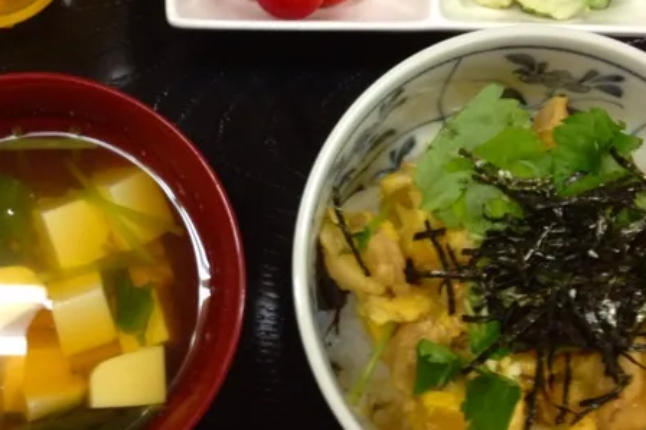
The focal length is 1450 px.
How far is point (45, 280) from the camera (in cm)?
39.2
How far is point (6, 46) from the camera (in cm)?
41.0
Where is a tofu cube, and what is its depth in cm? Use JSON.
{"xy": [3, 297], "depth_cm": 39.1}
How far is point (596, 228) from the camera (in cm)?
35.2
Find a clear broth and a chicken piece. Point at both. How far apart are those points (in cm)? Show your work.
Clear broth: pixel (28, 315), depth ≈ 39.0 cm
Chicken piece: pixel (387, 259), depth ≈ 36.1 cm
Offset in the image plane ≈ 9.5 cm
Depth offset = 39.0 - 36.1 = 2.9 cm
Straight-line distance = √(offset in the image plane² + depth offset²) = √(9.5² + 2.9²) = 9.9 cm
